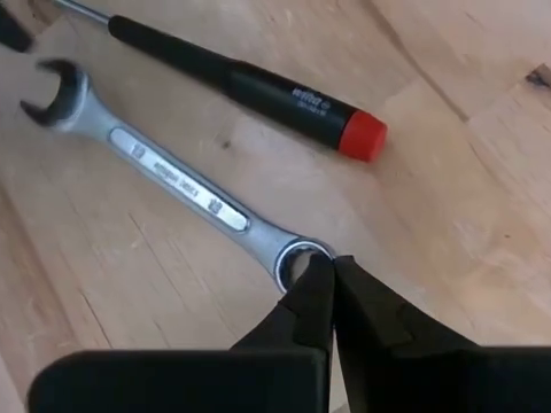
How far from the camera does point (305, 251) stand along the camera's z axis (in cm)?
11.7

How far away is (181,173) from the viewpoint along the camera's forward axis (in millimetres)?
131

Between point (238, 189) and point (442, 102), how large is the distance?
0.07 meters

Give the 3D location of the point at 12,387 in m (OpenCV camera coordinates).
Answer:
(-0.092, 0.063, 0.136)

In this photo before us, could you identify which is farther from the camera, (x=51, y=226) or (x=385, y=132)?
(x=51, y=226)

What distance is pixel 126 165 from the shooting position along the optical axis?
0.454ft

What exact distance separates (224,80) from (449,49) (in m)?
0.07

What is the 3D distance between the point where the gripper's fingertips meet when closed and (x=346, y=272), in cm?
1.9

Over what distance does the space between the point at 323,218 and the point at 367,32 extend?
6.5cm

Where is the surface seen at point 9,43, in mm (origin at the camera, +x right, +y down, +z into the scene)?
(-79, -49, 115)

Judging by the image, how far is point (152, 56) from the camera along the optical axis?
143 mm

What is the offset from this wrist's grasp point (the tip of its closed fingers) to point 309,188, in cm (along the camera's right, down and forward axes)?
(-0.7, -2.4, 1.2)

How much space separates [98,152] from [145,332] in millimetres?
68

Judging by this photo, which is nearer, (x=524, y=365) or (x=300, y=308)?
(x=524, y=365)

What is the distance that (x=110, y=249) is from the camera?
13.5 cm

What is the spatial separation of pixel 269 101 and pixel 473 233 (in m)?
0.07

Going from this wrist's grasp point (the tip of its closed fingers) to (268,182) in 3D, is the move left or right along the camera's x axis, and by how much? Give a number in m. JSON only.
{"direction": "left", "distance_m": 0.020}

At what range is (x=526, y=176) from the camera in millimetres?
105

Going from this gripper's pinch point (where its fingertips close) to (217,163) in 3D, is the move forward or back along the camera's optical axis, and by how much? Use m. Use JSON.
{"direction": "forward", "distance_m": 0.022}

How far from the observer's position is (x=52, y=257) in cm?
14.0

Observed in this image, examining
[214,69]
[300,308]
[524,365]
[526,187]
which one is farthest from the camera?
[214,69]

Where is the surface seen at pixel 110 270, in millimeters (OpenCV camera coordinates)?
(-57, 22, 133)

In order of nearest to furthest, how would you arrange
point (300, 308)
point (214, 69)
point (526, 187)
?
1. point (300, 308)
2. point (526, 187)
3. point (214, 69)

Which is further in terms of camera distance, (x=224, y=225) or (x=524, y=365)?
(x=224, y=225)

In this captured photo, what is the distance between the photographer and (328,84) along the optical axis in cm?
12.4

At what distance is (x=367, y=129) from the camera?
0.10 m

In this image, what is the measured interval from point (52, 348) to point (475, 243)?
0.14 meters
